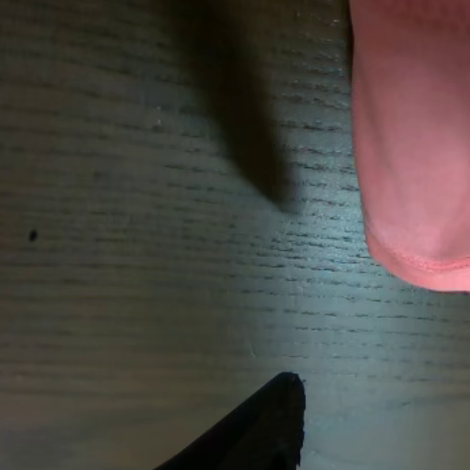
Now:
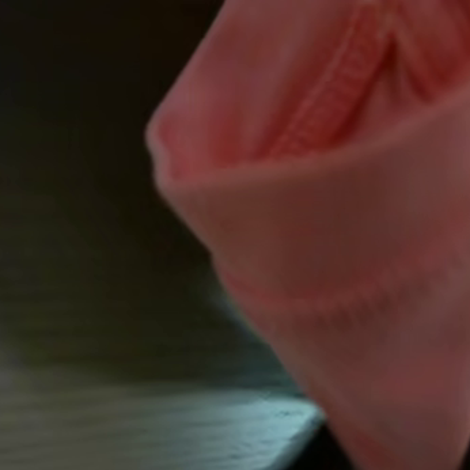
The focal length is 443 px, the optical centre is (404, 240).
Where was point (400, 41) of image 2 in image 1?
out of view
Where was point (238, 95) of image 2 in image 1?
out of view
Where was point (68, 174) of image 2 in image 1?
out of view
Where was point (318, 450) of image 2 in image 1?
on the gripper
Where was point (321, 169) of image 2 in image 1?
out of view
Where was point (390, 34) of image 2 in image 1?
out of view
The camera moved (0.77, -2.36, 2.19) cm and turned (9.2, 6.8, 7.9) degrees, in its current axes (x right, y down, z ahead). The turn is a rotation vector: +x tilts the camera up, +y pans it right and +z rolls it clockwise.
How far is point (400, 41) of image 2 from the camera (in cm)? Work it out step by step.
Match in image 1: out of view, so can't triangulate
Estimated depth ≈ 6.1 cm
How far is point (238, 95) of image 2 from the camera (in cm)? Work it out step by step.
Match in image 1: out of view, so can't triangulate
Estimated depth ≈ 5.9 cm
